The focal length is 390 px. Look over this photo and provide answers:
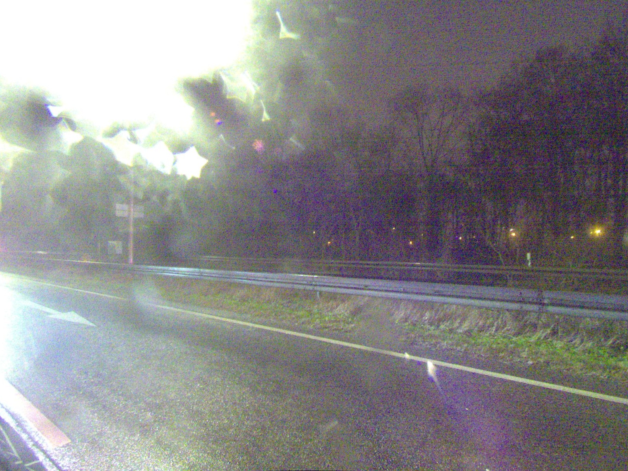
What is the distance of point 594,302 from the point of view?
4.86 metres

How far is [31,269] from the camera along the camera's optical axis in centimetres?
2062

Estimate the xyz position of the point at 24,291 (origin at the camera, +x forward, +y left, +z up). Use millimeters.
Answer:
(12308, 9144, -1711)

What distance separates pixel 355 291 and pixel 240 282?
3320 millimetres

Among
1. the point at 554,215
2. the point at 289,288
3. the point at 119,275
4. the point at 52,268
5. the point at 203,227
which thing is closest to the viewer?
the point at 289,288

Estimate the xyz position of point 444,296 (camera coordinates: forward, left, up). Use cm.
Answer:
(601, -200, -91)

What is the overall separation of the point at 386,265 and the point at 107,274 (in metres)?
11.6

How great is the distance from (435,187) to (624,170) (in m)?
15.2

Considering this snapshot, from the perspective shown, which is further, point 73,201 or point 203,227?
point 73,201

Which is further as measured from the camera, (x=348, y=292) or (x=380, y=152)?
(x=380, y=152)

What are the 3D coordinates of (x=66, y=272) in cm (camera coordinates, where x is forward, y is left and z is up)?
(1737, 1099, -161)

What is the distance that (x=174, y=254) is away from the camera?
36.8 metres

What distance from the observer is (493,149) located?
2770 centimetres

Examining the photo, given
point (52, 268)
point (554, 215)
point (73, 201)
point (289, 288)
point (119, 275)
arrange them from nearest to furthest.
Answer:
point (289, 288) < point (119, 275) < point (52, 268) < point (554, 215) < point (73, 201)

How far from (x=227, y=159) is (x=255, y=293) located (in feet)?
107

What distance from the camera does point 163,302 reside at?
9.61 metres

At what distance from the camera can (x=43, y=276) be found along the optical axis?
56.5 ft

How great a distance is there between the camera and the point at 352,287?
725 cm

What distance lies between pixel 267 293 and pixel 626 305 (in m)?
6.12

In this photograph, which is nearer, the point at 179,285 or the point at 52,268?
the point at 179,285

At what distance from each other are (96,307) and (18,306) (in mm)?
2159

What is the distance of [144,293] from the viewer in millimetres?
11156

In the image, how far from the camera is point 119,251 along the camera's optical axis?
40066 millimetres
